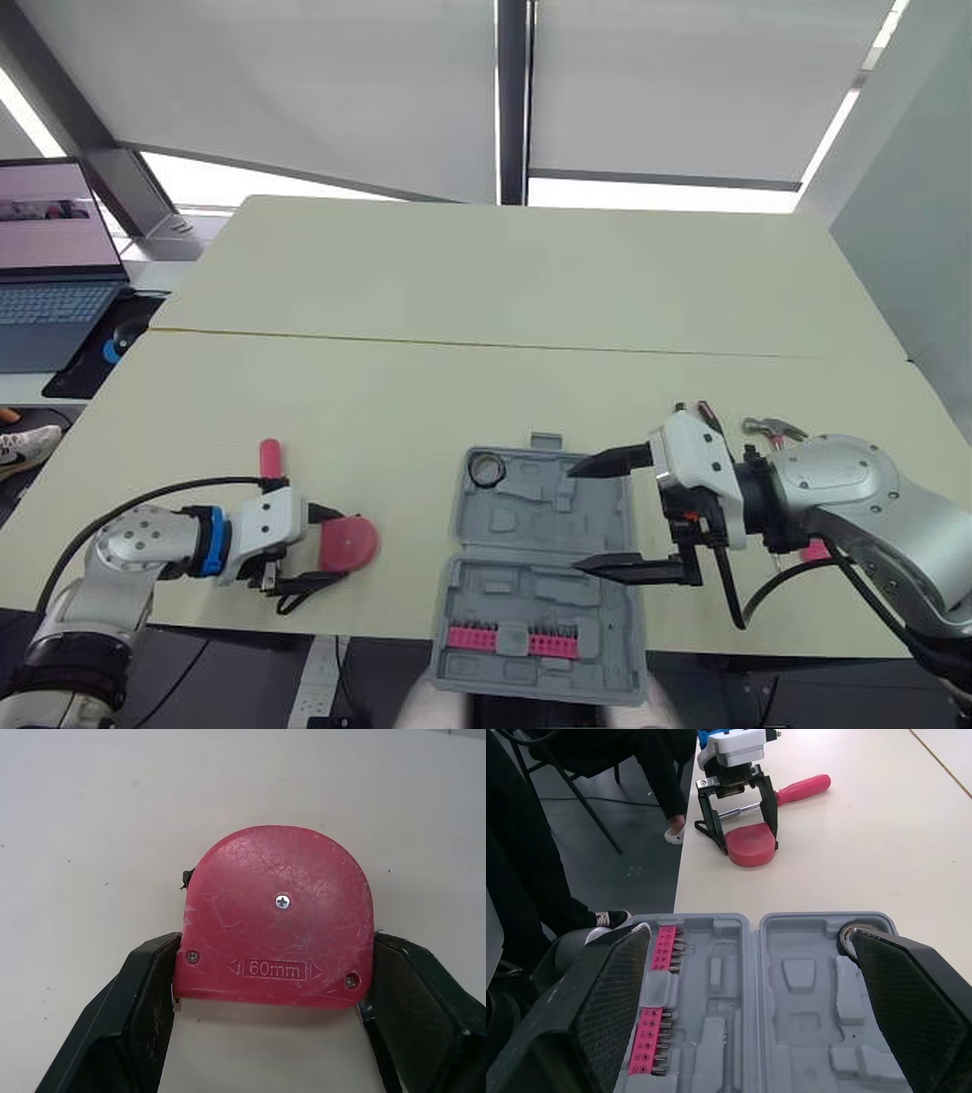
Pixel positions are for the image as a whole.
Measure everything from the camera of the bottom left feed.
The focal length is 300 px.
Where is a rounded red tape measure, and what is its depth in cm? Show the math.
Location: (278, 919)
Endpoints: (185, 908), (372, 922)
Apparent size = sqrt((372 - 185)^2 + (922 - 908)^2) = 188 px
True size ≈ 5.5 cm
Depth = focal length * true size / apparent size = 300 * 5.5 / 188 = 8.8 cm
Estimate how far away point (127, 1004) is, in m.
0.06
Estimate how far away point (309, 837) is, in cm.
9.2
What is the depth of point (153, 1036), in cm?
7.2
